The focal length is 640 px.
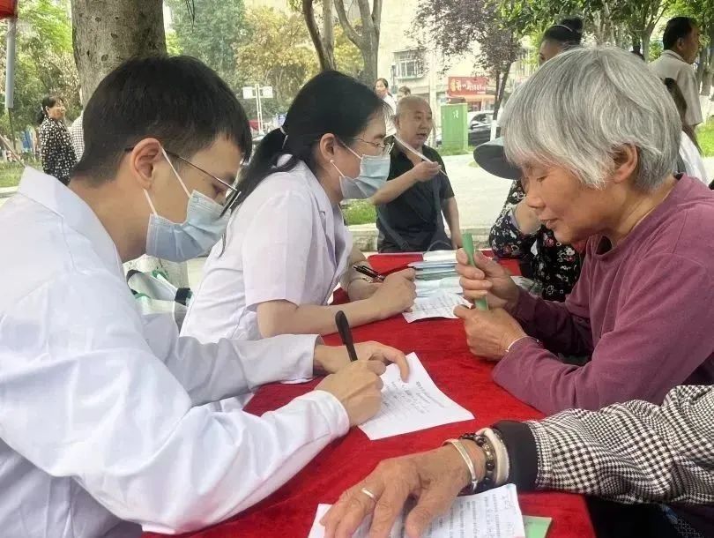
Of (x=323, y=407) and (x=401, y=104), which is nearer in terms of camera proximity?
(x=323, y=407)

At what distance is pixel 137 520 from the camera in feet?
3.09

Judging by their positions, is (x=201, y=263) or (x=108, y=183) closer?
(x=108, y=183)

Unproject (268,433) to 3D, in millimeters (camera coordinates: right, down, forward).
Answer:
(-143, 266, 1034)

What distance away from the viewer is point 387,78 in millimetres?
9719

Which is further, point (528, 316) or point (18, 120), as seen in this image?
point (18, 120)

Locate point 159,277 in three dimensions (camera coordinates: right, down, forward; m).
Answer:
(-0.83, 0.04, 2.69)

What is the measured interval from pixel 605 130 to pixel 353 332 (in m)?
1.00

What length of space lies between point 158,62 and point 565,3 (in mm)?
6707

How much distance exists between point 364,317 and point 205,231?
68 cm

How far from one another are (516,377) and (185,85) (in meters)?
0.96

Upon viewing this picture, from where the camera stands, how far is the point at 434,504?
0.96 m

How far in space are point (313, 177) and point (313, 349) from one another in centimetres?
84

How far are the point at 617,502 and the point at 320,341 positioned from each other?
78 cm

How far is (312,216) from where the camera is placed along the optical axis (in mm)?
2076

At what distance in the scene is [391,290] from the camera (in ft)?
6.95

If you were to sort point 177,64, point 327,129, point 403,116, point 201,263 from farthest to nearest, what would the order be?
point 201,263 → point 403,116 → point 327,129 → point 177,64

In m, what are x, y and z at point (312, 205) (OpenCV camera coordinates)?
(-0.15, -0.21, 2.09)

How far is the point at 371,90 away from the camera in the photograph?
239 centimetres

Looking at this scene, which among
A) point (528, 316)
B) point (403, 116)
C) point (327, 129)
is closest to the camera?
point (528, 316)

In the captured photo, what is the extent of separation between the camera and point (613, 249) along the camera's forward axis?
147cm

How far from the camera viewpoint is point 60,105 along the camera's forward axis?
7.59 m

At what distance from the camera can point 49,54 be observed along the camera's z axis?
13.3 m
